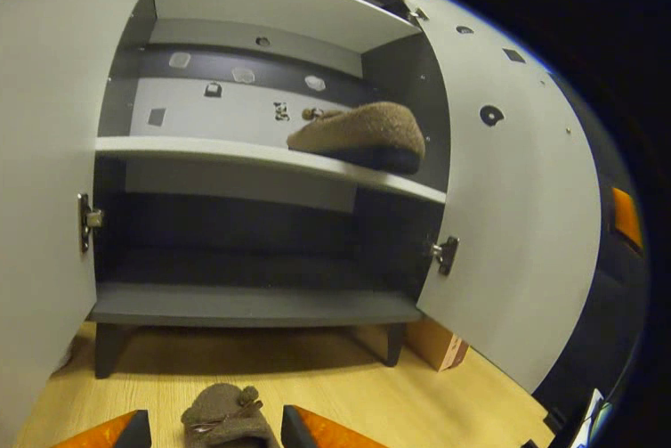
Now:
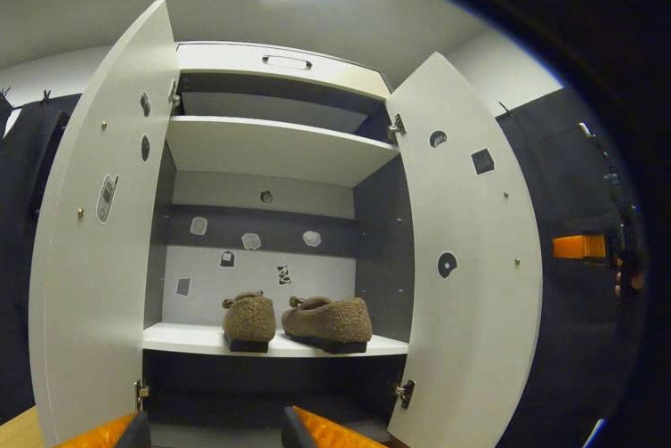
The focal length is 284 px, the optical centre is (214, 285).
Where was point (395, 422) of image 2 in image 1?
[429, 293]
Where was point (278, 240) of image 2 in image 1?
[275, 79]
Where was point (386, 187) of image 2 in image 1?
[405, 53]
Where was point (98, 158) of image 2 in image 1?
out of view
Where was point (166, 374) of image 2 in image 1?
[133, 230]
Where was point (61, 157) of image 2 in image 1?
out of view
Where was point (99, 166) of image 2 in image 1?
out of view
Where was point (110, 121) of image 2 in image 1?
out of view
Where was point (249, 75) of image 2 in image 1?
out of view
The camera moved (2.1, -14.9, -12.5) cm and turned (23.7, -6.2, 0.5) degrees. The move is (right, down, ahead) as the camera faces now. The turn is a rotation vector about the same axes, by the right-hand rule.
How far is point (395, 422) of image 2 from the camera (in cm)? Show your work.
Match in image 1: (429, 293)
Lens distortion: too large to triangulate
Depth ≈ 39.6 cm
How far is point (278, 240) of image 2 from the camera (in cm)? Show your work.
Match in image 1: (275, 79)
Lens distortion: too large to triangulate
Depth ≈ 72.0 cm
